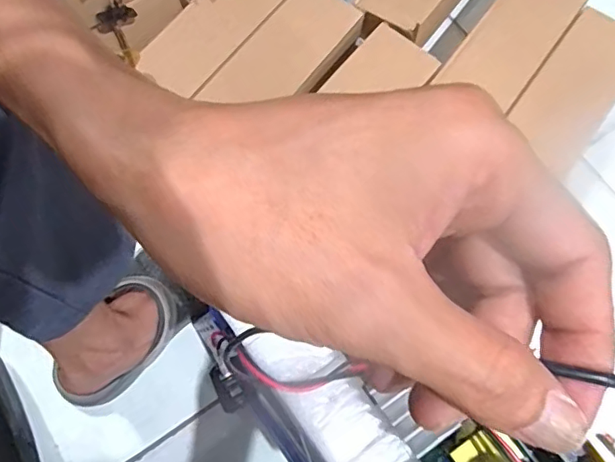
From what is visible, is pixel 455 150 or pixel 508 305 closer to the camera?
pixel 455 150

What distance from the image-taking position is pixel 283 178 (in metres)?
0.12

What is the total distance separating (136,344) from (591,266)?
1.553ft

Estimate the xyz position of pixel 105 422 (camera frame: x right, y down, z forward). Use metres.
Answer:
(-0.223, 0.207, 0.592)

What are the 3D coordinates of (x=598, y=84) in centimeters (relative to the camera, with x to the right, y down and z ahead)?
(33.3, -17.3, 64.6)

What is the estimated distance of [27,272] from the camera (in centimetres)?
30.7

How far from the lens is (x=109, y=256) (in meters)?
0.40

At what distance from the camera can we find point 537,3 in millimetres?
671

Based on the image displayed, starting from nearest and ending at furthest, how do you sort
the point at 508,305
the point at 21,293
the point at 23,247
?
the point at 508,305
the point at 23,247
the point at 21,293

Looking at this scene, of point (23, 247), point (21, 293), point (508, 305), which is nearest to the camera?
point (508, 305)

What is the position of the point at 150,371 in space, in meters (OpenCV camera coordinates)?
(-0.179, 0.155, 0.608)

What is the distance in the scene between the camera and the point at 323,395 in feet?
1.03

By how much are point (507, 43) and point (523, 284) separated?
59.4 cm

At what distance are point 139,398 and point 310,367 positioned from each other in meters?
0.36

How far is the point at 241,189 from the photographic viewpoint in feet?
0.38

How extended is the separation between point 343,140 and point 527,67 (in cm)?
61.5

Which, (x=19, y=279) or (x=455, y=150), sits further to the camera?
(x=19, y=279)

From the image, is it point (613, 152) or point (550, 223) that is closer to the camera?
point (550, 223)

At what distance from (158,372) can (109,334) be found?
0.14 meters

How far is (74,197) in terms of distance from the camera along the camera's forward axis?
1.077ft

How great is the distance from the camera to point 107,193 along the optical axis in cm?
13.1

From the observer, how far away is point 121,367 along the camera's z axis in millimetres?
545

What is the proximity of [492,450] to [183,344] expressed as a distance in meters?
0.40
